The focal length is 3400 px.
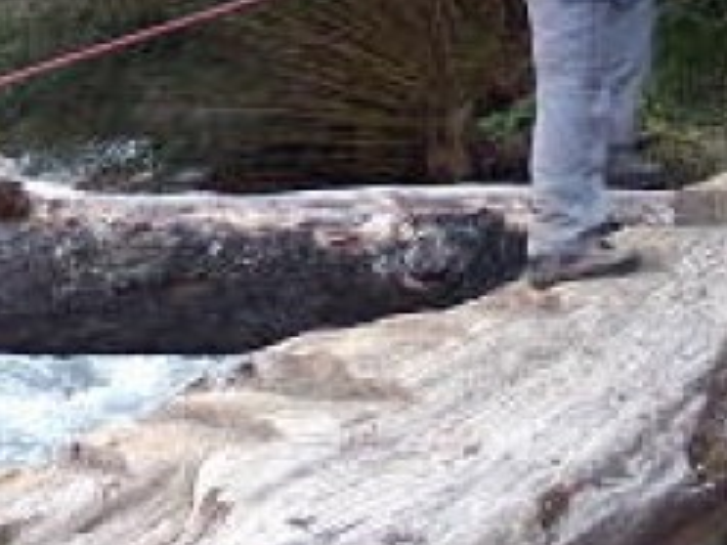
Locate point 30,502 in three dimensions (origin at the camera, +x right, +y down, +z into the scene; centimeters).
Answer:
(-64, 45, 656)

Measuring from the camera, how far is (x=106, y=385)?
38.7 feet

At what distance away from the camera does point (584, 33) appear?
7345mm

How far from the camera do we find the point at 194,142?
498 inches

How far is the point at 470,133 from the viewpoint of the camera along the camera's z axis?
40.0 ft

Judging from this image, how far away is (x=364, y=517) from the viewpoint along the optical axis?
6.26 meters

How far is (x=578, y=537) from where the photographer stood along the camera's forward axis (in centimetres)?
647

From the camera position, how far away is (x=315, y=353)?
702 centimetres

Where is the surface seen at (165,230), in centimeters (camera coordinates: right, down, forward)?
(-53, -11, 910)

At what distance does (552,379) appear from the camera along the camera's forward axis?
262 inches

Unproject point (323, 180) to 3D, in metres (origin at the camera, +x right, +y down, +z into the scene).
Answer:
(-0.15, -0.34, 12.60)

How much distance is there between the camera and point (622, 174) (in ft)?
31.4
